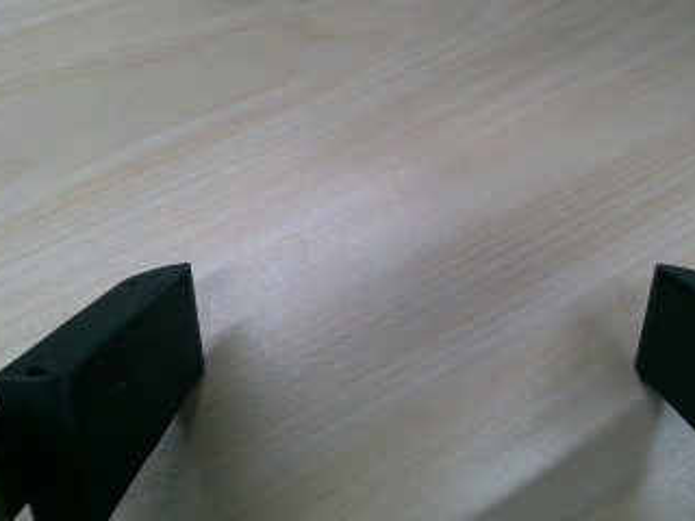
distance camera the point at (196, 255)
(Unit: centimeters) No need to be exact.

roughly 13 cm

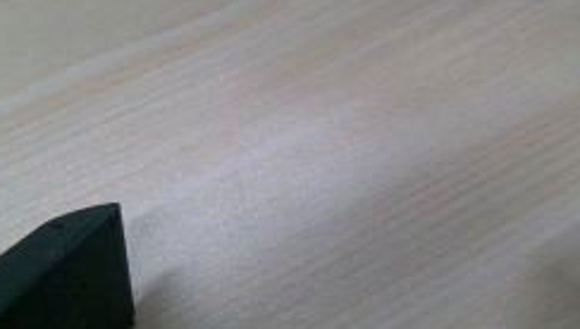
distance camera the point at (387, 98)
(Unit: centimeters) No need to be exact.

roughly 14 cm

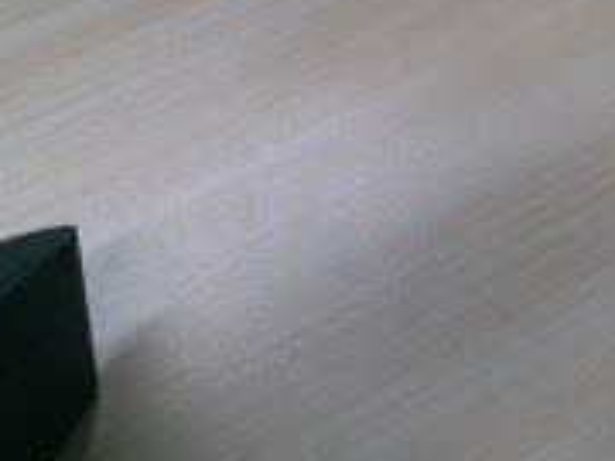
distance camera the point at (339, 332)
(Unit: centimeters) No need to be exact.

roughly 12 cm

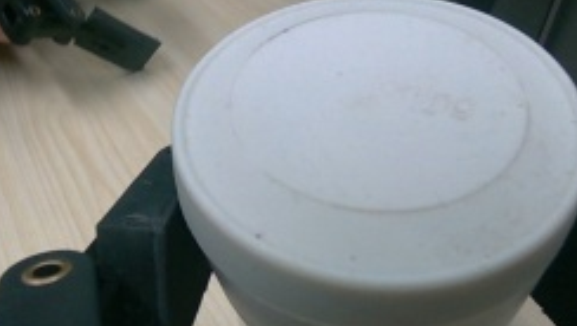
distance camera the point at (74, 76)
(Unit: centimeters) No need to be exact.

roughly 27 cm

